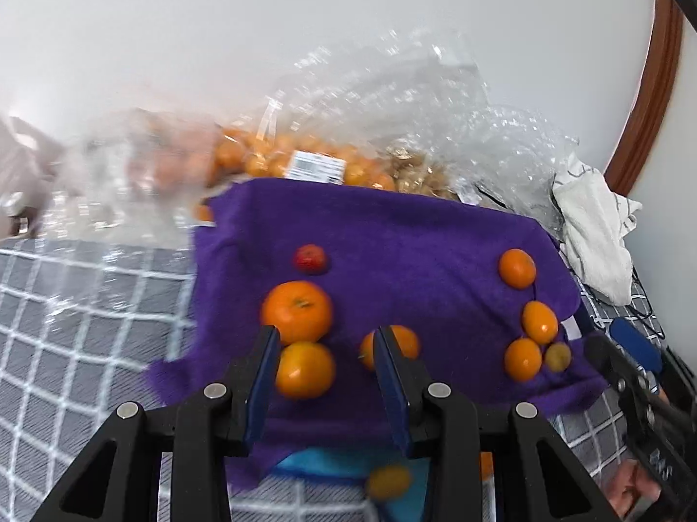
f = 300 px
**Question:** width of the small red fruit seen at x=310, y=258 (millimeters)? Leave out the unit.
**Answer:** 26

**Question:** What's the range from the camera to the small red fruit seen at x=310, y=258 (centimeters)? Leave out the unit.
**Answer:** 22.6

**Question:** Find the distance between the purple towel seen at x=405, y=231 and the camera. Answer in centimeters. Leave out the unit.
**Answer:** 28.1

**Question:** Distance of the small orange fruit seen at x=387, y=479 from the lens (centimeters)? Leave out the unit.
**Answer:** 12.7

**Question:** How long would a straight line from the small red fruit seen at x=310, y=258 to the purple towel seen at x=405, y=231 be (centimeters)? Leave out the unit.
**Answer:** 10.7

